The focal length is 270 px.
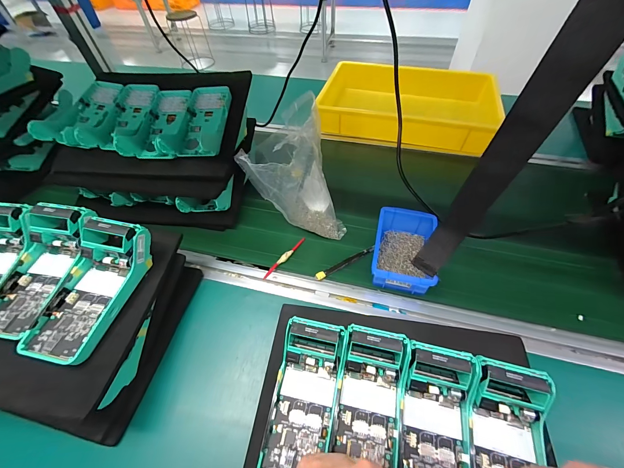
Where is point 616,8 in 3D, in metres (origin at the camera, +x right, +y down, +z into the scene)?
(0.127, -0.095, 0.115)

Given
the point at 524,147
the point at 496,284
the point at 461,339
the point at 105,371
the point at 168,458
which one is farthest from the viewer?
the point at 496,284

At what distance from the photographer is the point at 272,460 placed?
1.016 ft

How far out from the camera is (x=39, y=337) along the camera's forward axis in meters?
0.320

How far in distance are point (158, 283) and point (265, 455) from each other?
0.255m

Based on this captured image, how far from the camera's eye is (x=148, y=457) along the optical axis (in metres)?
0.340

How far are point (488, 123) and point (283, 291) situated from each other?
2.047 feet

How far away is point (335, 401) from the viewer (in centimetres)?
33.8

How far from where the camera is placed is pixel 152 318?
39.6 cm

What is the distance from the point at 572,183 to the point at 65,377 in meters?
0.985

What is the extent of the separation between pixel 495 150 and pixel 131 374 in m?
0.464

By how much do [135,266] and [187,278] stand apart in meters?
0.092

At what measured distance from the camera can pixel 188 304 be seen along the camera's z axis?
1.465 feet

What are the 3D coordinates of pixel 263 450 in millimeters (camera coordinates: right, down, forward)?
(-55, 247, 314)

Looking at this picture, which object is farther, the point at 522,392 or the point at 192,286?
the point at 192,286

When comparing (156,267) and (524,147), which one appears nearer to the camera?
(524,147)

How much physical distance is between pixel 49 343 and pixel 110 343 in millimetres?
61

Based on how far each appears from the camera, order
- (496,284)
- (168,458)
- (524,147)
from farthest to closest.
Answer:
(496,284) → (168,458) → (524,147)

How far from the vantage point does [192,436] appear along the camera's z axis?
35.5cm

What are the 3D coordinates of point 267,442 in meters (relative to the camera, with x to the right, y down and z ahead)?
(-0.051, 0.242, 0.319)

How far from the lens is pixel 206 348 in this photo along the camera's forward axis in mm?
412

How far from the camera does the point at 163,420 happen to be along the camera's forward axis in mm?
361
